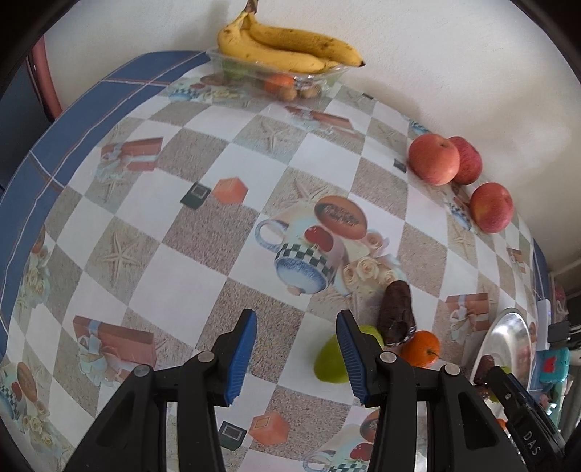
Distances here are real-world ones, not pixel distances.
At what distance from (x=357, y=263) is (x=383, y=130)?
9.14 inches

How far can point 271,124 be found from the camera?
0.231 metres

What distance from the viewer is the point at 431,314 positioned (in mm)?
195

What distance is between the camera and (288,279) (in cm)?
18.1

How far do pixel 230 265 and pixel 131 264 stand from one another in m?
0.091

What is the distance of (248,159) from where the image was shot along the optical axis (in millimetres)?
208

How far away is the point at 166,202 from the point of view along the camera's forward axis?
0.584ft

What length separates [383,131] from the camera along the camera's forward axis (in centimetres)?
28.2

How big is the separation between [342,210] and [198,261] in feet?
0.457

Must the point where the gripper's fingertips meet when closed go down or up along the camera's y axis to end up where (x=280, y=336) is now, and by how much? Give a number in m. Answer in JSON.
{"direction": "down", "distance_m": 0.028}

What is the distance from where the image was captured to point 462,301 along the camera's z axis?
0.206 metres

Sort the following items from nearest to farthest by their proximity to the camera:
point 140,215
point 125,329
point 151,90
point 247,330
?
point 247,330 < point 125,329 < point 140,215 < point 151,90

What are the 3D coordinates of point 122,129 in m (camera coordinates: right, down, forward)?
(-0.226, -0.166, 0.193)

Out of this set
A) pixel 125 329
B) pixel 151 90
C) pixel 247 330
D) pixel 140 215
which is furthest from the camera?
pixel 151 90

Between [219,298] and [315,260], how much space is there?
3.36 inches

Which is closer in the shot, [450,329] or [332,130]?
[450,329]

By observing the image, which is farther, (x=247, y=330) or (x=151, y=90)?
(x=151, y=90)

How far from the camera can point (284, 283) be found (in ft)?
0.587

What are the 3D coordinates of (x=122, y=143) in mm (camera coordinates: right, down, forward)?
(-210, -137, 186)

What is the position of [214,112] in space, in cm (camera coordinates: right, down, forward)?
(-10.1, -17.9, 22.5)

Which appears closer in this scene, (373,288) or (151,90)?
(373,288)

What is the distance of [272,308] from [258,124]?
0.204m

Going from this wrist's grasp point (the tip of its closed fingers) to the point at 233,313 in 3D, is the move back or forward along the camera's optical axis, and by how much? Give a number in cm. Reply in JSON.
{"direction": "forward", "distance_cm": 3.2}

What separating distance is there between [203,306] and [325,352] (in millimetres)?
97

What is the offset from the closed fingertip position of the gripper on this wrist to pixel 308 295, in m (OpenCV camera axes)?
(0.012, -0.002, 0.049)

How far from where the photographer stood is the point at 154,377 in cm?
6.1

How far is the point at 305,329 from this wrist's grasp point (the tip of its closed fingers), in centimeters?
4.7
